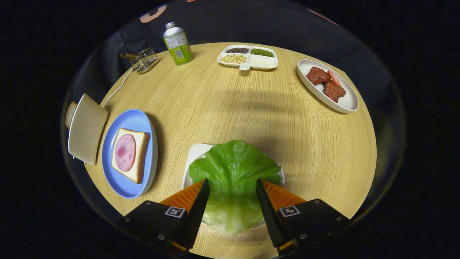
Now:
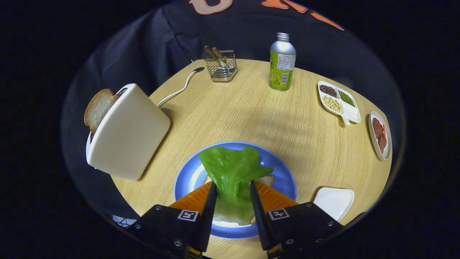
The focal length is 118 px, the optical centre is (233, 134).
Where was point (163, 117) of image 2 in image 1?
[103, 112]
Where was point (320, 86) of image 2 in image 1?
[228, 49]
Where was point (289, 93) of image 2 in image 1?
[190, 64]
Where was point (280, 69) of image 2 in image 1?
[171, 48]
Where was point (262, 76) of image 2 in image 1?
hidden
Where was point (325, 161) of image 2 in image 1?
[208, 112]
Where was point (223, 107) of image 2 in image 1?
[137, 91]
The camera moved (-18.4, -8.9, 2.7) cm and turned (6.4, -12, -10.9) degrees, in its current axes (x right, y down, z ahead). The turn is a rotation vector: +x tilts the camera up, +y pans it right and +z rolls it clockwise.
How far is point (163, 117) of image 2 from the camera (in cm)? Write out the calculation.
In image 1: (103, 112)
Lens distortion: too large to triangulate
Depth by eye ~ 25.1 cm
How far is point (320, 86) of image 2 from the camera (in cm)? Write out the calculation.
In image 1: (228, 49)
Lens distortion: too large to triangulate
Depth by eye ~ 27.6 cm
